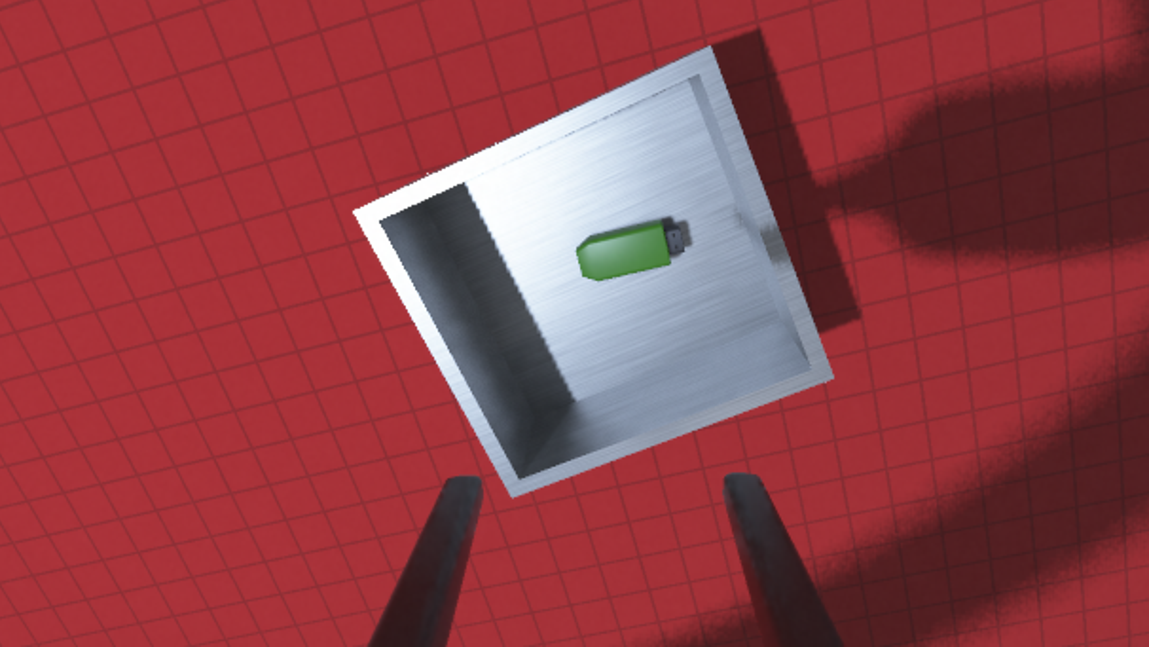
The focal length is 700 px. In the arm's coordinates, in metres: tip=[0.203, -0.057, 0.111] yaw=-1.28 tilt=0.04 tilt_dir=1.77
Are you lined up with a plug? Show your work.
Plug: pixel (628, 251)
Spot straight below the gripper: (614, 263)
Error right in the image ≈ 0.005 m
Error up in the image ≈ 0.005 m
Image right, in the arm's axes = (cos(yaw), sin(yaw)) = (cos(-1.28), sin(-1.28)) = (0.287, -0.958)
Image up, in the arm's axes = (-sin(yaw), cos(yaw)) = (0.958, 0.287)
Move = error right × image right + error up × image up = 0.005 × (0.287, -0.958) + 0.005 × (0.958, 0.287) = (0.006, -0.003) m
Goal = tip + move = (0.203, -0.057) + (0.006, -0.003) = (0.209, -0.060) m
Length of the move = √(0.006² + (-0.003)²) = 0.007 m
Lined up (within 0.02 m)? 0.007 < 0.02, so yes
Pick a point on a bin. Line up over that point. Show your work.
Bin: pixel (615, 340)
Spot straight below the gripper: (614, 263)
Error right in the image ≈ -0.001 m
Error up in the image ≈ -0.037 m
Image right, in the arm's axes = (cos(yaw), sin(yaw)) = (cos(-1.28), sin(-1.28)) = (0.287, -0.958)
Image up, in the arm's axes = (-sin(yaw), cos(yaw)) = (0.958, 0.287)
Move = error right × image right + error up × image up = -0.001 × (0.287, -0.958) + (-0.037) × (0.958, 0.287) = (-0.036, -0.010) m
Goal = tip + move = (0.203, -0.057) + (-0.036, -0.010) = (0.167, -0.067) m
Length of the move = √((-0.036)² + (-0.010)²) = 0.037 m
Lined up already (within 0.02 m)? 0.037 ≥ 0.02, so no
